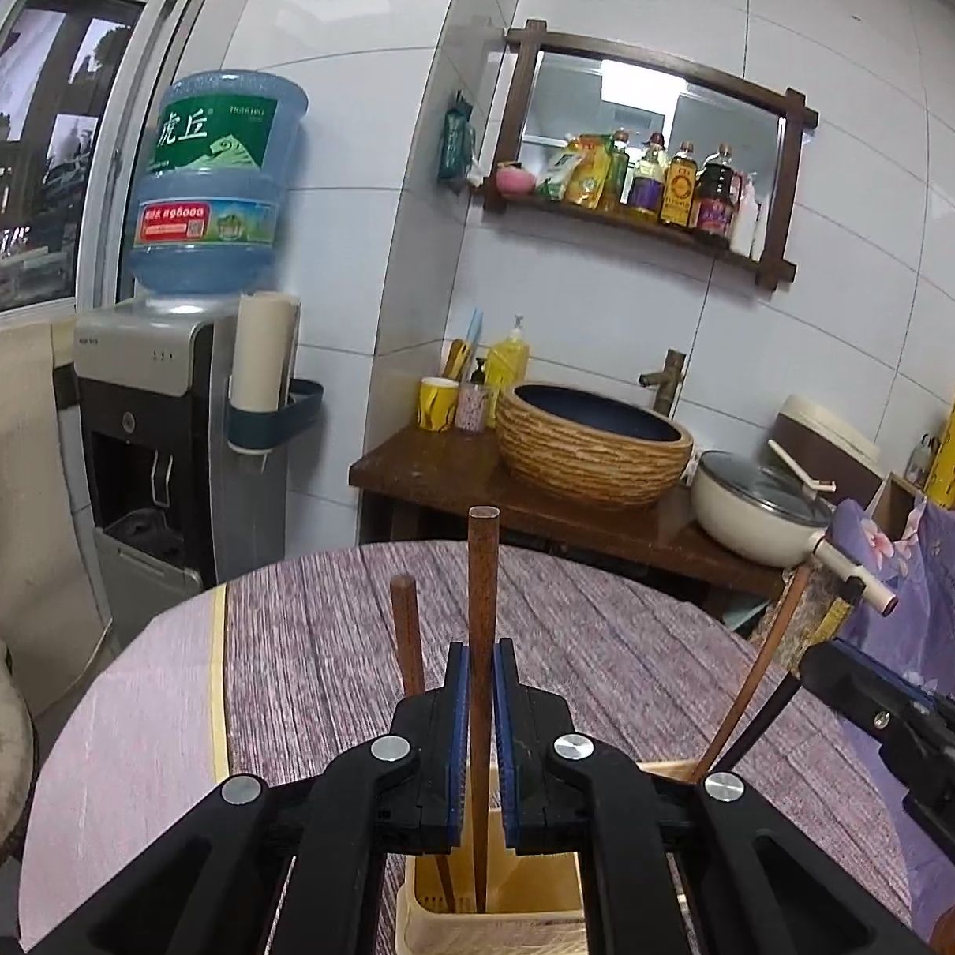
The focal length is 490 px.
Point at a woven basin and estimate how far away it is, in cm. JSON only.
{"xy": [593, 443], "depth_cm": 73.6}
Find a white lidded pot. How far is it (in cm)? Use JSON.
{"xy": [763, 506], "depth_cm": 68.8}
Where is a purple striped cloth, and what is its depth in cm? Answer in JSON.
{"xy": [637, 632], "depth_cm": 53.8}
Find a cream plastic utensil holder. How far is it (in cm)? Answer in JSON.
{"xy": [495, 932], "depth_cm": 13.8}
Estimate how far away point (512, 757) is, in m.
0.078
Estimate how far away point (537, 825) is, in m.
0.064
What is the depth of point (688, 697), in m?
0.453
